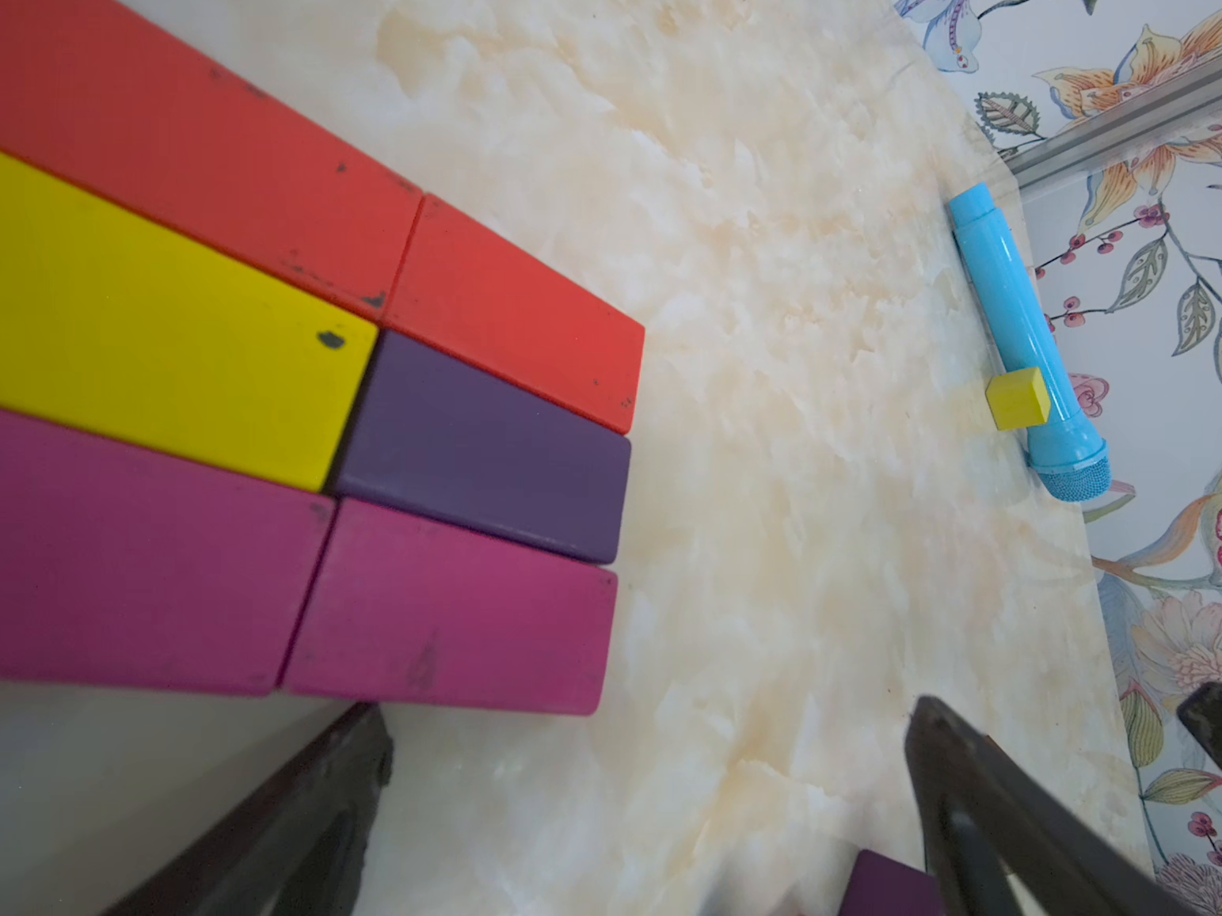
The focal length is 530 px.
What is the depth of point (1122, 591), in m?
0.533
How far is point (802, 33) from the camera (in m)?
0.282
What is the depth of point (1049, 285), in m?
0.612
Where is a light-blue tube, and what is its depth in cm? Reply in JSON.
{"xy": [1067, 449], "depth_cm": 38.8}
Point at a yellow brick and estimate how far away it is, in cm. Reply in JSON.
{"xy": [69, 313], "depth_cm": 7.1}
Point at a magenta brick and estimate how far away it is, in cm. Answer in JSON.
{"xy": [444, 617], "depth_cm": 9.5}
